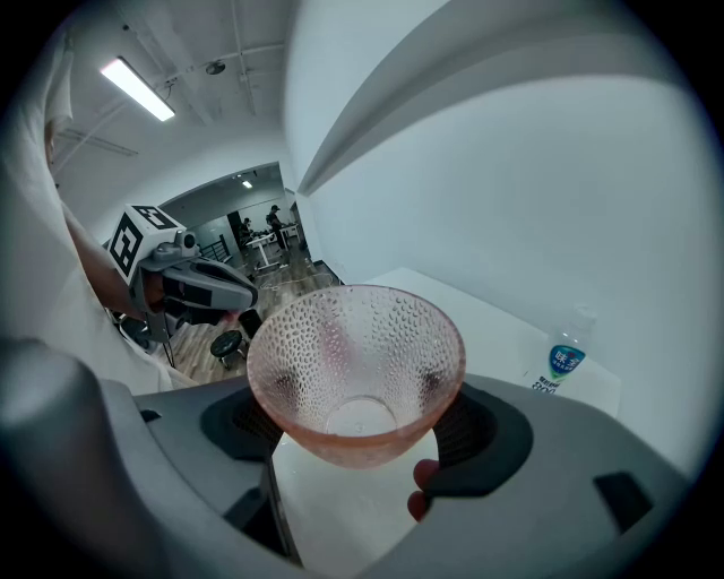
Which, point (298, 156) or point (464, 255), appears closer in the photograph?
point (464, 255)

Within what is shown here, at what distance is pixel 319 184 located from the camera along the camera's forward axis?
1.906m

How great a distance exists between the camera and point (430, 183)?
0.517m

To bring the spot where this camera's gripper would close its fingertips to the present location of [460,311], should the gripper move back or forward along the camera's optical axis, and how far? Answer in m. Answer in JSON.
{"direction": "forward", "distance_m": 0.322}

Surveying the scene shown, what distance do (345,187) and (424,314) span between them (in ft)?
4.605

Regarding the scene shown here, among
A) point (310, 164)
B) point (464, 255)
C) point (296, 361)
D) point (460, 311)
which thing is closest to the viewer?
point (296, 361)

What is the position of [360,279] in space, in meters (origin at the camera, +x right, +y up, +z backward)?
(0.023, 0.076, -1.604)

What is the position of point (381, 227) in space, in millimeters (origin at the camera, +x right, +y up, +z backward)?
(136, 341, -938)

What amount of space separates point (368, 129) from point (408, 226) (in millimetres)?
568

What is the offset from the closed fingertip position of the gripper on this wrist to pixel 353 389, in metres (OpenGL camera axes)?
(0.004, -0.017, -0.001)

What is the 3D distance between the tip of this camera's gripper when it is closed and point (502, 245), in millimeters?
494

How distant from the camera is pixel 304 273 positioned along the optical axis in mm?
3234

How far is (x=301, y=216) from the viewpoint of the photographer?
3.204 m

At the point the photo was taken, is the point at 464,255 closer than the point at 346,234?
Yes

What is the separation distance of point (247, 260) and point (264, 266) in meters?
0.886

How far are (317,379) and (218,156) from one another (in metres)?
3.949

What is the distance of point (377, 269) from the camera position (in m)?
1.177

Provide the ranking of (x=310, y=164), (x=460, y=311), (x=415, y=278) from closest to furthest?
(x=460, y=311) → (x=415, y=278) → (x=310, y=164)

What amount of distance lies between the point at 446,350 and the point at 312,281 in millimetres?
2878

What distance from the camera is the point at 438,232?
567 millimetres

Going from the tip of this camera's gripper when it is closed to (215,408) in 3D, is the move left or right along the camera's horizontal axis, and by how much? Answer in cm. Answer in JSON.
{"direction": "left", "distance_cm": 4.0}

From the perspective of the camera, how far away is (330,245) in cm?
239.5

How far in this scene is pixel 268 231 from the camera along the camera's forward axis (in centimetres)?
453.1

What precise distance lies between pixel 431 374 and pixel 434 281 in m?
0.586

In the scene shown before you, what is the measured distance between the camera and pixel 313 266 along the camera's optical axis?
3494 mm

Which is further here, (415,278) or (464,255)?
(415,278)

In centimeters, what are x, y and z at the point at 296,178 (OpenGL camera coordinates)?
(-96.7, 174.9, -237.8)
